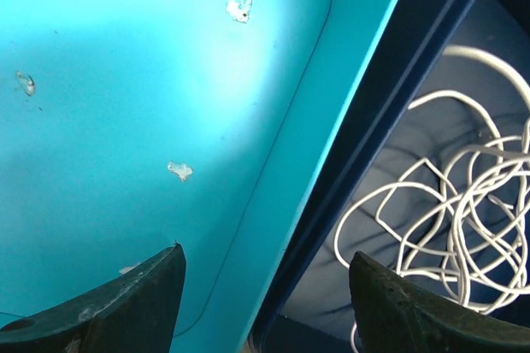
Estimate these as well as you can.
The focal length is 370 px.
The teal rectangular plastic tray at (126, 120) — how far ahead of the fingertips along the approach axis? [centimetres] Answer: Still 3.6 centimeters.
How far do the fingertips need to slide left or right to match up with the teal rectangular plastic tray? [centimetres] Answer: Looks like 5.4 centimeters left.
